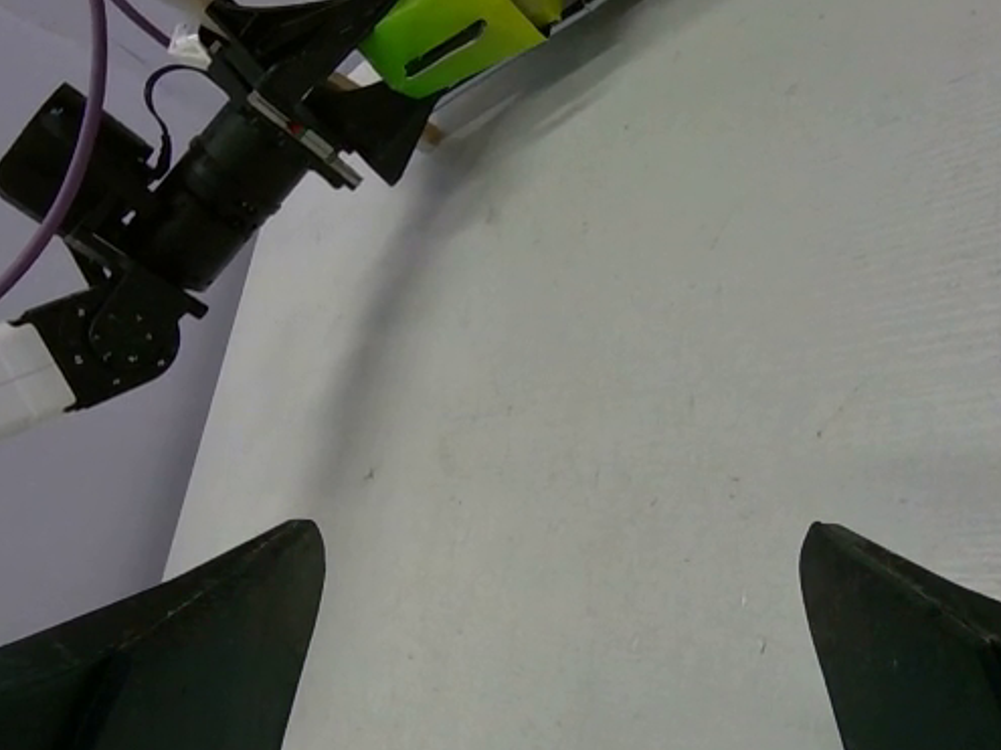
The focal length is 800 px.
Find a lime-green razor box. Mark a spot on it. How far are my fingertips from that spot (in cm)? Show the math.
Where the fingertips would meet: pixel (546, 526), depth ~ 14.9 cm
Lime-green razor box: pixel (478, 3), depth ~ 39.2 cm
Forward = object depth - fingertip depth = 39.2 - 14.9 = 24.3 cm
Right of the fingertips ~ -3.9 cm
Down from the fingertips ~ -22.8 cm
Total distance = sqrt(forward**2 + right**2 + down**2) = sqrt(24.3**2 + (-3.9)**2 + (-22.8)**2) = 33.5 cm
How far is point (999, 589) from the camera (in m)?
0.198
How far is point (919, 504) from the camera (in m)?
0.220
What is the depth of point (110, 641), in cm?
8.8
